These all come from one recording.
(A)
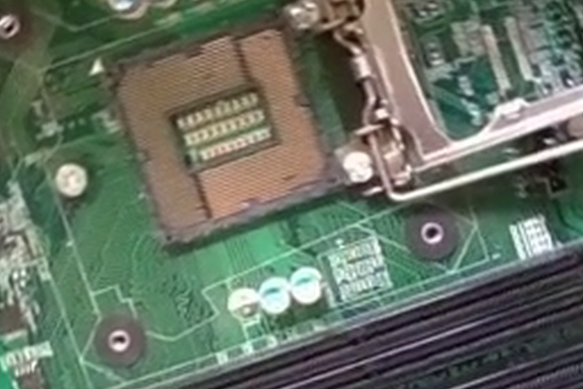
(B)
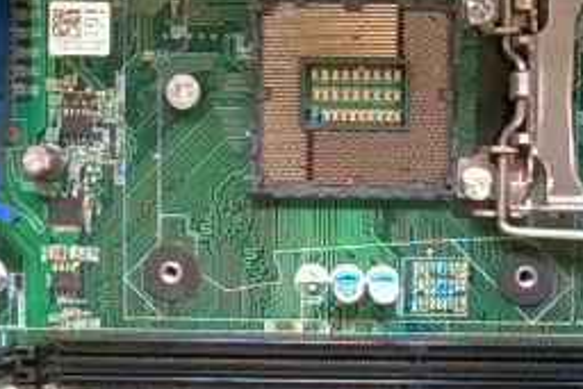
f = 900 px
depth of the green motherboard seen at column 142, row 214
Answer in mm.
190 millimeters
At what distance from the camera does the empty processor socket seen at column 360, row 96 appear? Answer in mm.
188 millimeters
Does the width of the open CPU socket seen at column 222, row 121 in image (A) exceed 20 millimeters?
yes
